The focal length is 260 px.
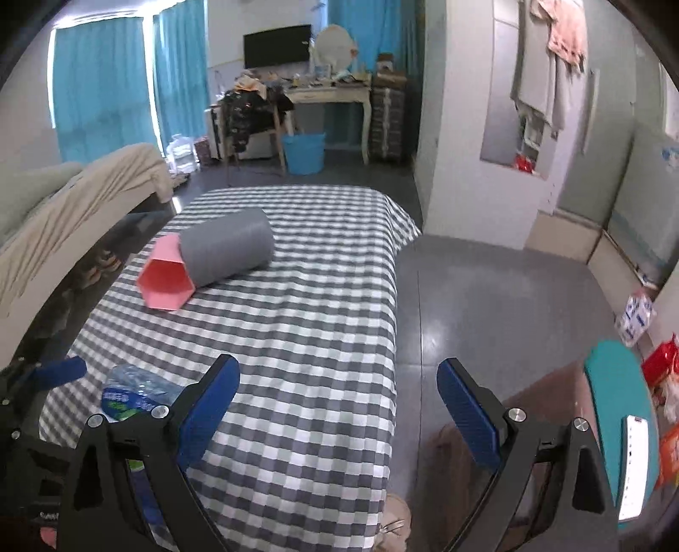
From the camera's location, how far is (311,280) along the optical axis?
0.283 m

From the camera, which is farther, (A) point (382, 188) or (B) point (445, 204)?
(A) point (382, 188)

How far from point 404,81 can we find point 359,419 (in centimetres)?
228.1

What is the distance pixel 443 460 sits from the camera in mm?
546

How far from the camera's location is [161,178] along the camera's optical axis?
1.256 m

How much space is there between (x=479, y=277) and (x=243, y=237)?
1067 millimetres

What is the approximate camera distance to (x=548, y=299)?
3.099ft

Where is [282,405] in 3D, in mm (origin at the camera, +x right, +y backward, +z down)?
(-44, -182, 91)

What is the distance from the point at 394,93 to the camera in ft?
5.371

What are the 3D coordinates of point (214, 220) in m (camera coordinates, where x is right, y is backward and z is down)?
(-0.139, -0.260, -0.072)

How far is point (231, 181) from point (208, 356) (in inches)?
81.12

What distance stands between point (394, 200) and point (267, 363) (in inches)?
60.27

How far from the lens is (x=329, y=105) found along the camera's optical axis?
2.061 metres

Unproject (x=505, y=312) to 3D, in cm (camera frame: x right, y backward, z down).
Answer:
(66.6, -90.2, 10.8)

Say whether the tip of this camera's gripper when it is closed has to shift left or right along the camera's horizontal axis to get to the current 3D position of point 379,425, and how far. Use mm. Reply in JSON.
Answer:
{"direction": "right", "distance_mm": 28}

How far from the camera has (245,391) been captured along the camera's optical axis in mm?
188

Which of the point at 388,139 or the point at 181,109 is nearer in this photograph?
the point at 388,139

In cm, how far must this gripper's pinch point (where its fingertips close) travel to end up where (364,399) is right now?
7.7

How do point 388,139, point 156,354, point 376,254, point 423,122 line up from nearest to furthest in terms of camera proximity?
1. point 156,354
2. point 376,254
3. point 423,122
4. point 388,139

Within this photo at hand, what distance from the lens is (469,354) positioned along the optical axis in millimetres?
781

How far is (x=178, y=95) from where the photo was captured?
7.049 ft

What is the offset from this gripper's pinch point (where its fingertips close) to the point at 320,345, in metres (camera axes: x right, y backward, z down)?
(-0.018, -0.094, 0.015)

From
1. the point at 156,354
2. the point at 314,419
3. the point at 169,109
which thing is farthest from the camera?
the point at 169,109

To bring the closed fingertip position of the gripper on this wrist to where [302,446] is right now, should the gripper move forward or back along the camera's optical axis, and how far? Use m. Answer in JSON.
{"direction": "forward", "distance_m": 0.030}

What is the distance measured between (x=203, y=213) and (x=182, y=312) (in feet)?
0.804

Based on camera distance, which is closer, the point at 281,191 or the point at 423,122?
the point at 281,191

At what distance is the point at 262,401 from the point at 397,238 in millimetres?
357
